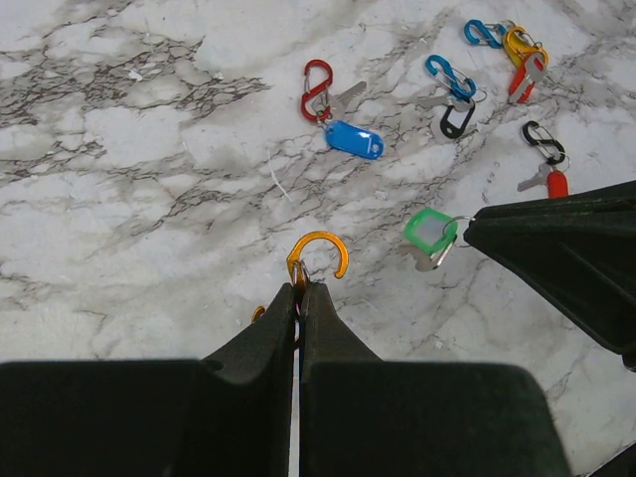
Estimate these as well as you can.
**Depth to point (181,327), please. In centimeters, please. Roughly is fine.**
about 24cm

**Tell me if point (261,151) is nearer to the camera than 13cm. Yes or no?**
no

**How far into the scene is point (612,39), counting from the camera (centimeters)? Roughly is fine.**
about 42cm

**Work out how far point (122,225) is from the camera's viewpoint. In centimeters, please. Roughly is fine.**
about 24cm

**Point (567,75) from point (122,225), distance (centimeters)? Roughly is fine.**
about 44cm

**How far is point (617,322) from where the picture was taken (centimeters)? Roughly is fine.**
about 16cm

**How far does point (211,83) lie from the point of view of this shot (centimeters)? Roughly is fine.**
about 28cm

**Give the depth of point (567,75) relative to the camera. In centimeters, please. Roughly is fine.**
about 39cm

